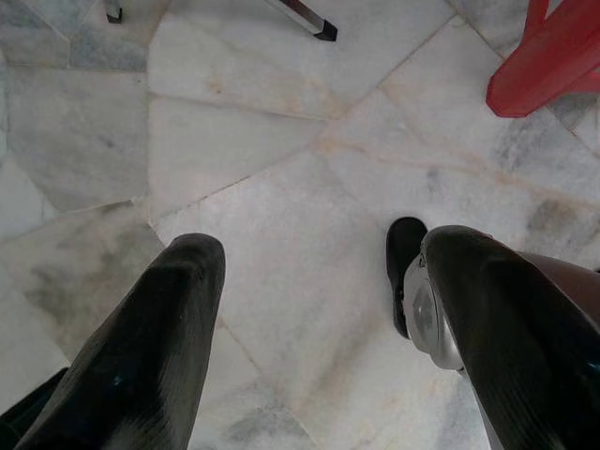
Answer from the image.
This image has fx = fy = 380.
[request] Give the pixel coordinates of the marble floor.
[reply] (281, 141)
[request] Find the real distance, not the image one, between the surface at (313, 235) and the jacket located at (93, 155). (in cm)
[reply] not in this picture
